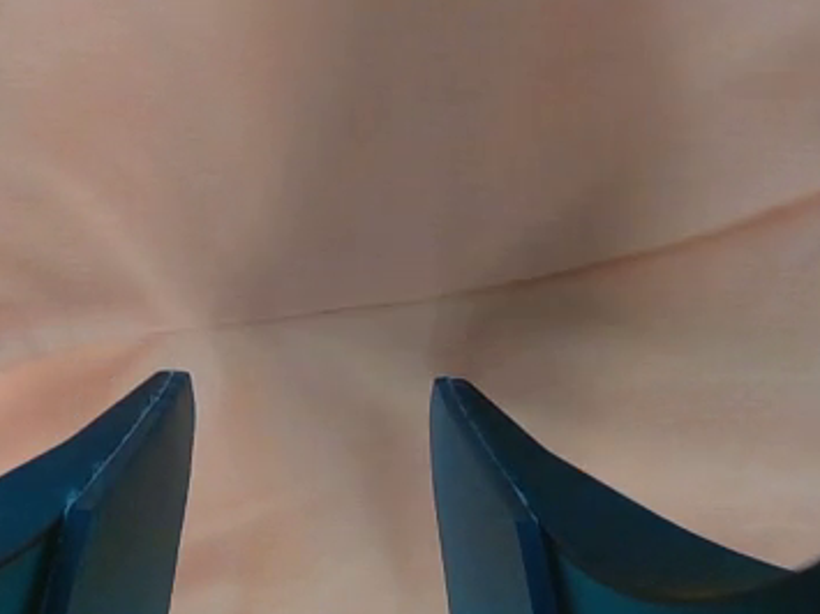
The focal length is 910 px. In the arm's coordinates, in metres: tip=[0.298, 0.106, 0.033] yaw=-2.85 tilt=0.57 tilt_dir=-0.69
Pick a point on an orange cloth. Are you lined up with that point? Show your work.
Orange cloth: at (592, 75)
Where the gripper would land: (344, 344)
Error right in the image ≈ 0.038 m
Error up in the image ≈ 0.052 m
Image right, in the arm's axes = (cos(yaw), sin(yaw)) = (cos(-2.85), sin(-2.85)) = (-0.958, -0.287)
Image up, in the arm's axes = (-sin(yaw), cos(yaw)) = (0.287, -0.958)
Move = error right × image right + error up × image up = 0.038 × (-0.958, -0.287) + 0.052 × (0.287, -0.958) = (-0.021, -0.061) m
New position = tip + move = (0.298, 0.106) + (-0.021, -0.061) = (0.277, 0.045) m
Distance to move = √((-0.021)² + (-0.061)²) = 0.065 m
Lined up (within 0.02 m)? 0.065 ≥ 0.02, so no
